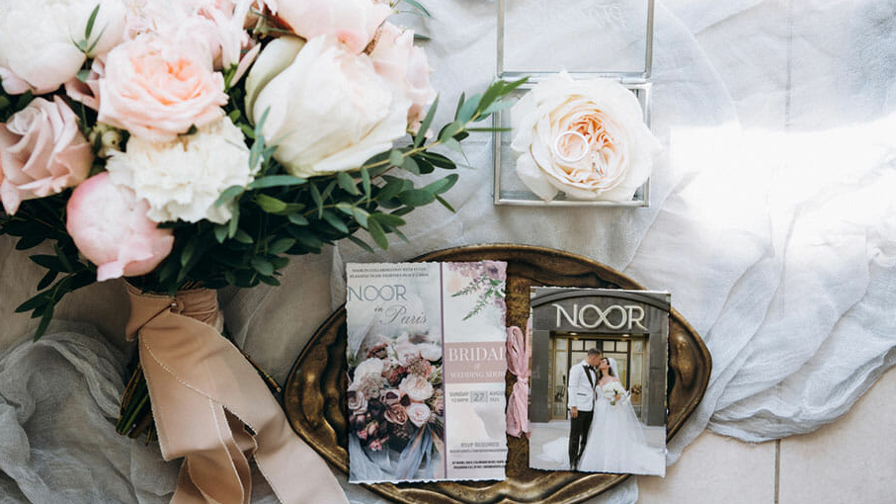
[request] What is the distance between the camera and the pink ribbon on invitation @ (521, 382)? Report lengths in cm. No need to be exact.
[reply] 50 cm
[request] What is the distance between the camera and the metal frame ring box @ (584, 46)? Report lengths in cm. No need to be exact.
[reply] 49 cm
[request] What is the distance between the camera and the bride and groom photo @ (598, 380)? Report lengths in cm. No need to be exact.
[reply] 50 cm
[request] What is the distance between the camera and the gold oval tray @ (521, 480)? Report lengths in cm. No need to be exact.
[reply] 51 cm
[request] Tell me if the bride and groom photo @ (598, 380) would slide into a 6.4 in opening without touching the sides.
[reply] yes
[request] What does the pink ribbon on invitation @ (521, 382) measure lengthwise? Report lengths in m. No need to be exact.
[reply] 0.06 m
